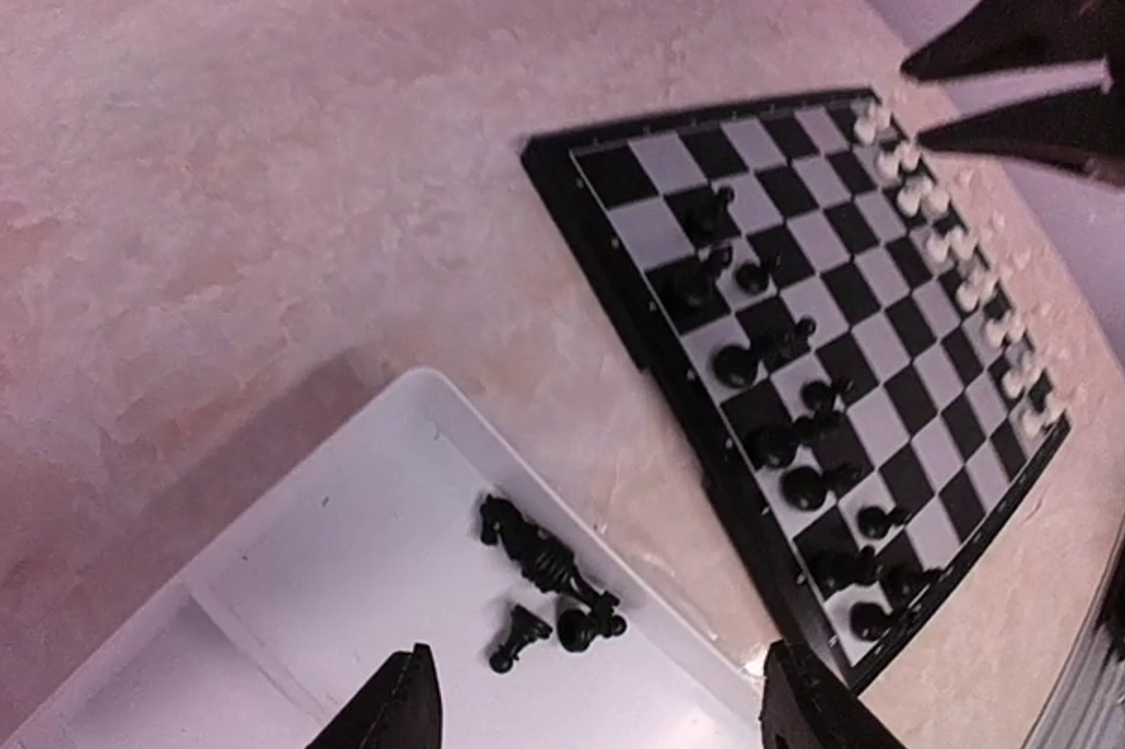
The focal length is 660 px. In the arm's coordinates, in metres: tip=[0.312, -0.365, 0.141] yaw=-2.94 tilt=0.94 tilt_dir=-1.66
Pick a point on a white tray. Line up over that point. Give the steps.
White tray: pixel (356, 564)
Going straight down, the gripper lands at: (460, 656)
Error right in the picture ≈ -0.037 m
Error up in the picture ≈ 0.030 m
Picture right, in the arm's axes = (cos(yaw), sin(yaw)) = (cos(-2.94), sin(-2.94)) = (-0.980, -0.200)
Picture up, in the arm's axes = (-sin(yaw), cos(yaw)) = (0.200, -0.980)
Move = error right × picture right + error up × picture up = -0.037 × (-0.980, -0.200) + 0.030 × (0.200, -0.980) = (0.042, -0.022) m
Target = tip + move = (0.312, -0.365) + (0.042, -0.022) = (0.354, -0.387) m
Distance to move = √(0.042² + (-0.022)²) = 0.047 m
Lined up already (within 0.02 m)? 0.047 ≥ 0.02, so no
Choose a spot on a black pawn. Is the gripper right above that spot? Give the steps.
Black pawn: pixel (529, 629)
Going straight down, the gripper lands at: (460, 656)
Error right in the picture ≈ 0.022 m
Error up in the picture ≈ 0.011 m
Picture right, in the arm's axes = (cos(yaw), sin(yaw)) = (cos(-2.94), sin(-2.94)) = (-0.980, -0.200)
Picture up, in the arm's axes = (-sin(yaw), cos(yaw)) = (0.200, -0.980)
Move = error right × picture right + error up × picture up = 0.022 × (-0.980, -0.200) + 0.011 × (0.200, -0.980) = (-0.019, -0.015) m
Target = tip + move = (0.312, -0.365) + (-0.019, -0.015) = (0.293, -0.380) m
Distance to move = √((-0.019)² + (-0.015)²) = 0.024 m
Lined up (within 0.02 m)? 0.024 ≥ 0.02, so no
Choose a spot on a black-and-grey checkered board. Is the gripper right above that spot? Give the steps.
Black-and-grey checkered board: pixel (946, 453)
Going straight down, the gripper lands at: (460, 656)
Error right in the picture ≈ 0.239 m
Error up in the picture ≈ 0.086 m
Picture right, in the arm's axes = (cos(yaw), sin(yaw)) = (cos(-2.94), sin(-2.94)) = (-0.980, -0.200)
Picture up, in the arm's axes = (-sin(yaw), cos(yaw)) = (0.200, -0.980)
Move = error right × picture right + error up × picture up = 0.239 × (-0.980, -0.200) + 0.086 × (0.200, -0.980) = (-0.217, -0.132) m
Target = tip + move = (0.312, -0.365) + (-0.217, -0.132) = (0.095, -0.497) m
Distance to move = √((-0.217)² + (-0.132)²) = 0.254 m
Lined up (within 0.02 m)? 0.254 ≥ 0.02, so no
